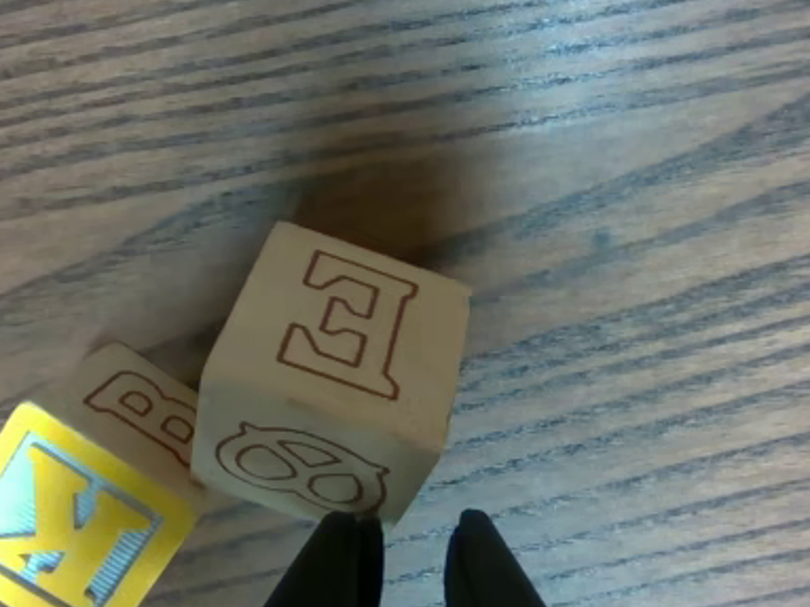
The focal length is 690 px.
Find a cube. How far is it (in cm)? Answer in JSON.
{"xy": [70, 525], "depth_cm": 9.7}
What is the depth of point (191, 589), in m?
0.13
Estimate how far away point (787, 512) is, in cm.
12.5
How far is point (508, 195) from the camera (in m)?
0.12
